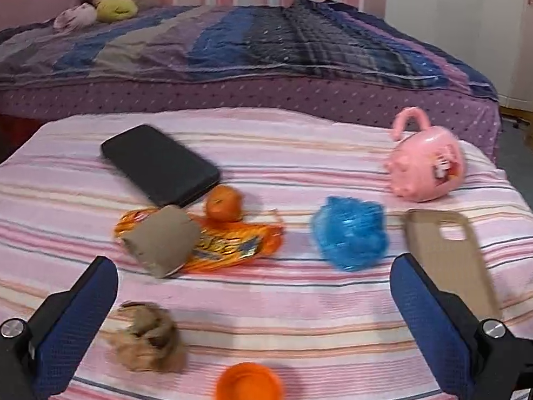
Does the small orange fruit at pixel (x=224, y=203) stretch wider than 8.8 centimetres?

nope

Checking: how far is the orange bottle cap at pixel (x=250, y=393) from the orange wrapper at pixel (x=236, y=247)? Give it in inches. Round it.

5

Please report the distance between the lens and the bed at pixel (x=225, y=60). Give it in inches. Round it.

35

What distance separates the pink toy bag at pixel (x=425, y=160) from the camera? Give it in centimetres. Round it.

31

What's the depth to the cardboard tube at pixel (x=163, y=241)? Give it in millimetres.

254

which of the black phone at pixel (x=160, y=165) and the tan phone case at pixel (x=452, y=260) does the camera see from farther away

black phone

